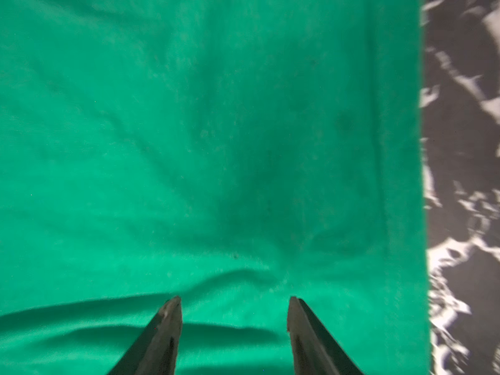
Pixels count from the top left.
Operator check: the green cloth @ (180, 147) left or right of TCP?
left
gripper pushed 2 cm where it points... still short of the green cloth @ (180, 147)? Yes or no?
yes
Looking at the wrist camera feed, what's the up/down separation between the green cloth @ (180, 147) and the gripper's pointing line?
5.5 cm up
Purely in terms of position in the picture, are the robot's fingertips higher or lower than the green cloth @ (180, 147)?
lower
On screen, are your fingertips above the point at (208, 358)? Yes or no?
yes
